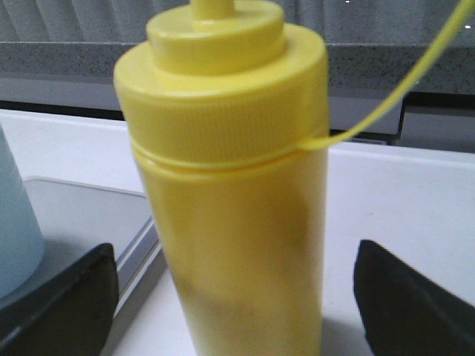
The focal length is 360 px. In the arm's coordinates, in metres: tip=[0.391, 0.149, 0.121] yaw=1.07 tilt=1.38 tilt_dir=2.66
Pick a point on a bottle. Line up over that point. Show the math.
Bottle: pixel (231, 186)
Going straight down, the gripper lands at: (244, 269)
Gap right in the image ≈ 0.000 m
Gap up in the image ≈ -0.002 m
Image right, in the arm's axes = (cos(yaw), sin(yaw)) = (cos(1.07), sin(1.07)) = (0.480, 0.877)
Image up, in the arm's axes = (-sin(yaw), cos(yaw)) = (-0.877, 0.480)
Move = gap right · image right + gap up · image up = 0.000 · (0.480, 0.877) + (-0.002) · (-0.877, 0.480) = (0.002, -0.001) m
Goal = tip + move = (0.391, 0.149) + (0.002, -0.001) = (0.393, 0.148) m
Distance to move = √(0.002² + (-0.001)²) = 0.002 m
Lined up to begin with (within 0.02 m)? 0.002 < 0.02, so yes
